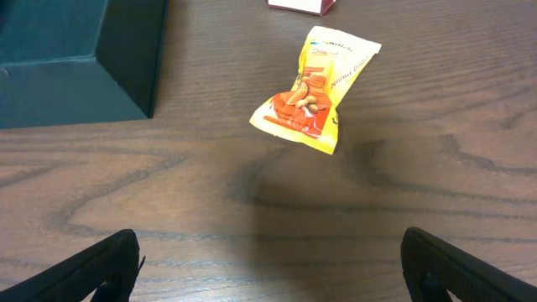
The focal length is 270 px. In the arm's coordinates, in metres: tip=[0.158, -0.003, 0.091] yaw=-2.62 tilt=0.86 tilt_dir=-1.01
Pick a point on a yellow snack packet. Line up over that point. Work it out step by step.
Yellow snack packet: pixel (297, 114)
Spot straight below the gripper: (273, 261)
Gap right in the image ≈ 0.019 m
Gap up in the image ≈ 0.097 m
Image right, in the arm's axes = (cos(yaw), sin(yaw)) = (cos(-2.62), sin(-2.62)) = (-0.867, -0.498)
Image up, in the arm's axes = (-sin(yaw), cos(yaw)) = (0.498, -0.867)
Move = gap right · image right + gap up · image up = 0.019 · (-0.867, -0.498) + 0.097 · (0.498, -0.867) = (0.032, -0.094) m
New position = tip + move = (0.158, -0.003) + (0.032, -0.094) = (0.190, -0.097) m
Length of the move = √(0.032² + (-0.094)²) = 0.099 m
Lined up before moving (within 0.02 m)? 0.099 ≥ 0.02, so no
